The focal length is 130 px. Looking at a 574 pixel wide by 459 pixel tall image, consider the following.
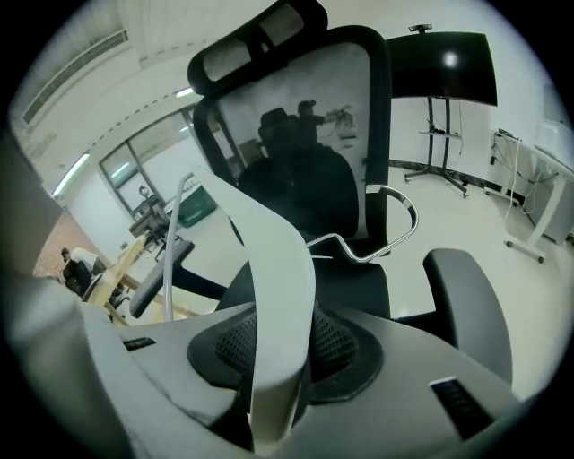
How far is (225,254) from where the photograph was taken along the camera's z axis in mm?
2055

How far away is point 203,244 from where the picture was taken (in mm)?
2542

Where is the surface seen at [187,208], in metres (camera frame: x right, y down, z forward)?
(-2.515, -0.586, 3.250)

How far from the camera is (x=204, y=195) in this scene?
3.340m

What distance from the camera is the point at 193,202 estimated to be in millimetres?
3234

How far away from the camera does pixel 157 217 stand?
2553mm

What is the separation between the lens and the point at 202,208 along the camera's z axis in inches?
135.80

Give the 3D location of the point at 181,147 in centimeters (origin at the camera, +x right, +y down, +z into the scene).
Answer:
(-380.7, -315.8, 406.7)

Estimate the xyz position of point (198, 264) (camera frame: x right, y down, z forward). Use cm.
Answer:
(-143.6, 58.7, 213.5)

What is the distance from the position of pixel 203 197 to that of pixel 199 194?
13.9cm

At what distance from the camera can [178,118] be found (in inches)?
138.89

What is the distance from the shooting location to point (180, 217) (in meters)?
3.319

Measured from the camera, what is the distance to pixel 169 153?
3.884m
